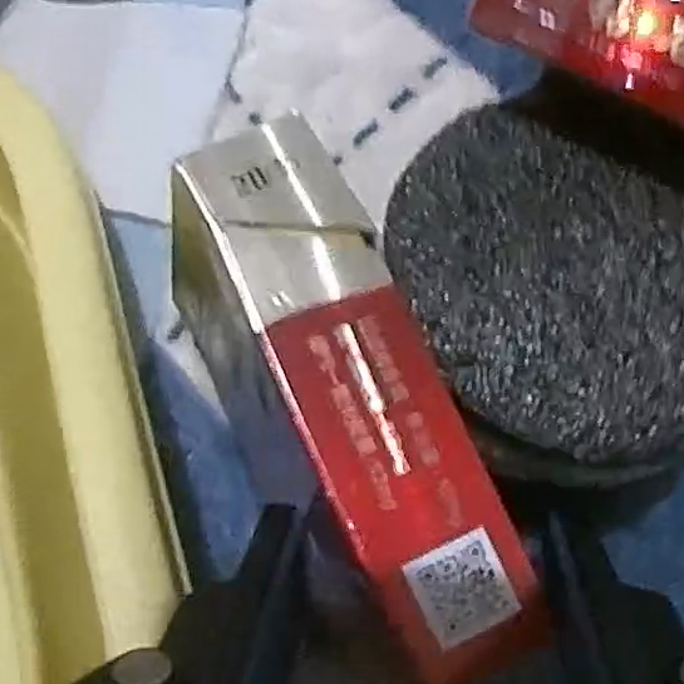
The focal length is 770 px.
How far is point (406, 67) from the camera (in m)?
0.175
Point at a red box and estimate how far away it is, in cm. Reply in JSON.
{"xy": [633, 24], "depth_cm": 10.1}
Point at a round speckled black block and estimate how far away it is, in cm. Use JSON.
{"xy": [585, 267], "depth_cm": 11.0}
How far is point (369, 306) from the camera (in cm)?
10.7
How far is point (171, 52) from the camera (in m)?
0.173
